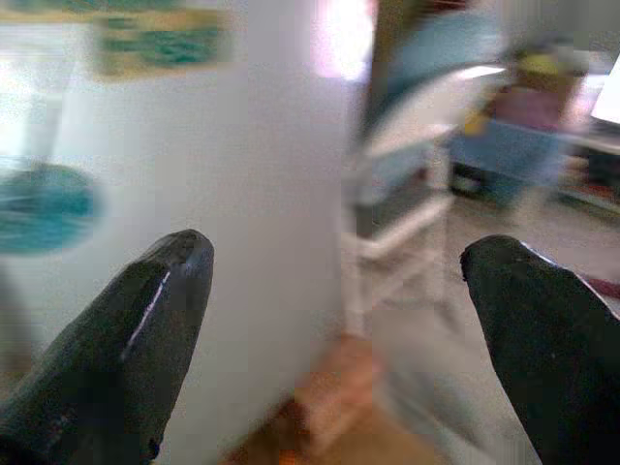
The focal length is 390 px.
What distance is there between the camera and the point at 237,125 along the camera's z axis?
0.408 meters

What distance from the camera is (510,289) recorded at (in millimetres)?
81

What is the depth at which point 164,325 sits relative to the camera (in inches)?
2.79

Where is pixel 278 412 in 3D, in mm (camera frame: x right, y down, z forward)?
(-67, 380, 819)

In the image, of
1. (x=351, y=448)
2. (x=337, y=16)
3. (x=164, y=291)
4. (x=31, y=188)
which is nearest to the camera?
(x=164, y=291)

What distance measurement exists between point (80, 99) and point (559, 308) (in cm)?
32.2

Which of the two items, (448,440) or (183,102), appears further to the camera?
(448,440)

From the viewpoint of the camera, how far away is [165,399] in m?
0.075

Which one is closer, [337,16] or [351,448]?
[337,16]

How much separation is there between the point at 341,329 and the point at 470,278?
2.549 ft

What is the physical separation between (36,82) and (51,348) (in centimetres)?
27.5

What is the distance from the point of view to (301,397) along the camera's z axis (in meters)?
0.776

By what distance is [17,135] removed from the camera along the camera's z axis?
0.267 metres

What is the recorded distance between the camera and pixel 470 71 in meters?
0.823

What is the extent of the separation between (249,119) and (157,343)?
376 millimetres

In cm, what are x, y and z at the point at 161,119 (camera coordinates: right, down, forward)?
(-12.9, -9.5, 34.0)

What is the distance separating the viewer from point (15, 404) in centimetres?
5.5

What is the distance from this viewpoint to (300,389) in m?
0.786

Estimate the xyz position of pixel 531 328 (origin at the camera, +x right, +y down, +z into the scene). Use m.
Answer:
(0.041, 0.019, 0.074)

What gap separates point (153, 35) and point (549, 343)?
337 mm

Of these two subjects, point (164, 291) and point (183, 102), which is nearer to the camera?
point (164, 291)

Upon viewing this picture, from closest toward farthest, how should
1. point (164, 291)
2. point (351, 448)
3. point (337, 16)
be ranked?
point (164, 291) < point (337, 16) < point (351, 448)

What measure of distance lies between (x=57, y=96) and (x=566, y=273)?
0.318 meters
